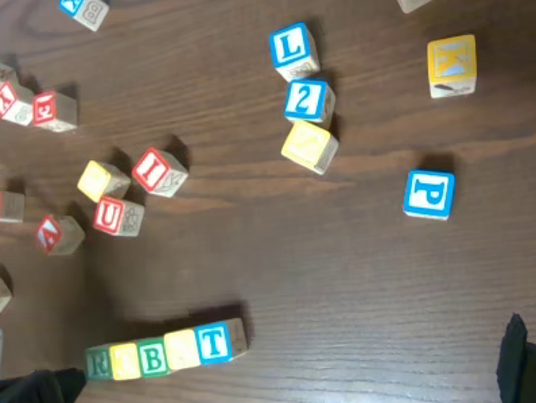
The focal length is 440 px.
**On which side should I place a label so it sits over the yellow cube at pixel 453,61, right or left?
1. right 2. left**
1.

**Going straight to the yellow cube at pixel 453,61 from the yellow block at pixel 181,341, does the wrist move toward the image's left or right side?
1. left 2. right**
2.

**In 'from the camera, the yellow block at pixel 181,341 is on the ___ of the blue-framed cube at pixel 428,198', which option is incorrect, left or right?
1. left 2. right**
2.

